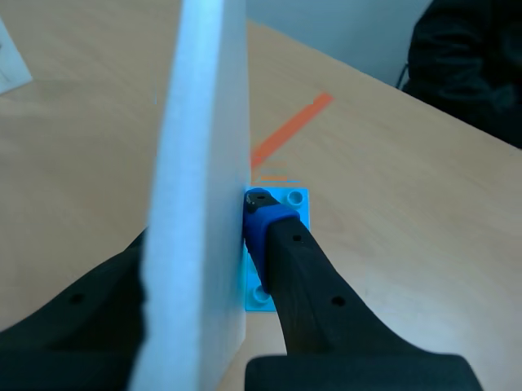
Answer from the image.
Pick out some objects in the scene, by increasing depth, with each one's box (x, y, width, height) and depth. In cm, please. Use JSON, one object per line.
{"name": "white paper", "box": [0, 19, 32, 75], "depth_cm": 38.4}
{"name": "orange strip", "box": [251, 93, 82, 76], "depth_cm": 40.5}

